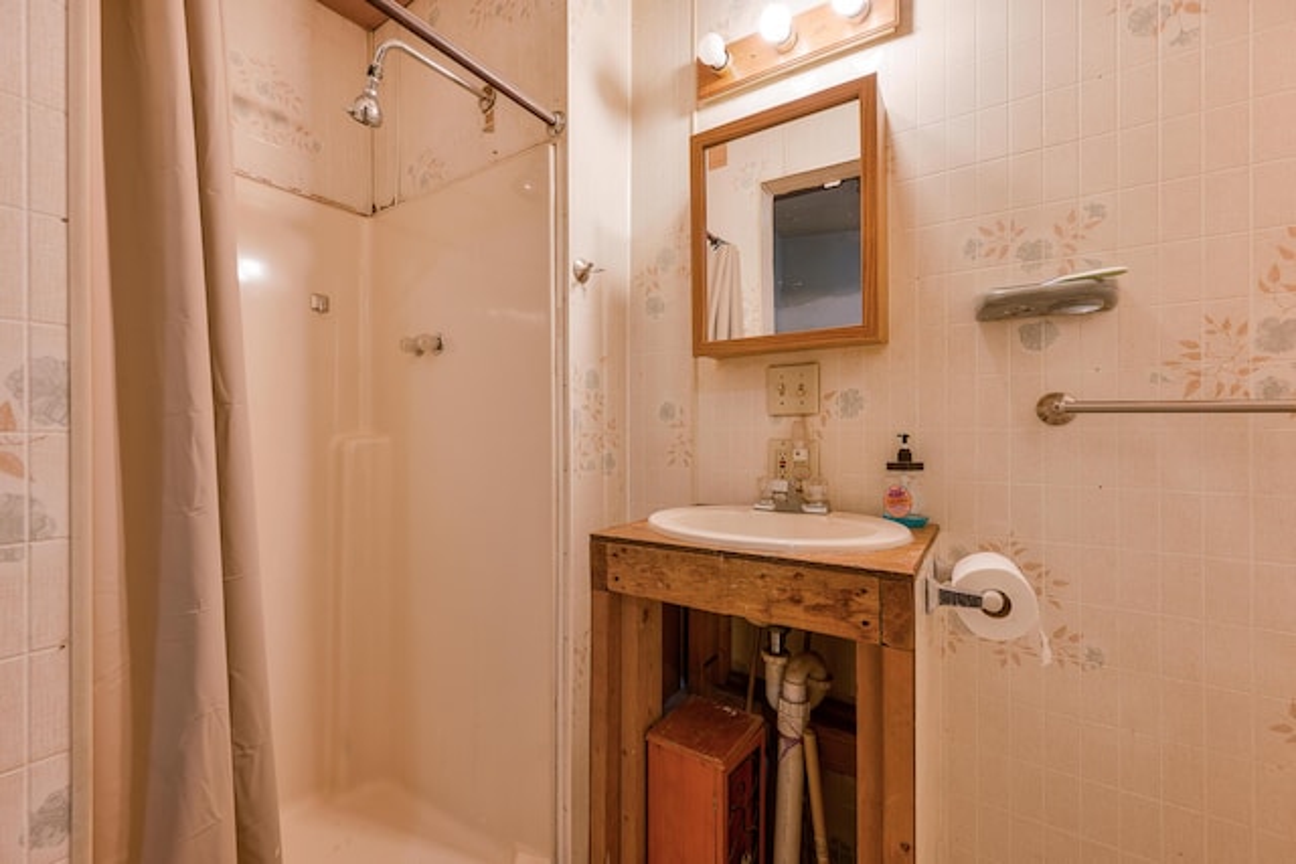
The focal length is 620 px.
1. Judging by the image, how wide do you think the mirror is (cm)? Number only.
36.5
2. narrower than 5 centimeters, the soap dispenser? Reply YES or NO.
NO
3. In this image, is the toilet paper roll narrower than 20 centimeters? Reply YES or NO.
YES
4. Any idea how wide the wooden mirror frame is (cm)? Number only.
34.4
5. The soap dispenser or the toilet paper holder: which one is nearer the camera?
toilet paper holder
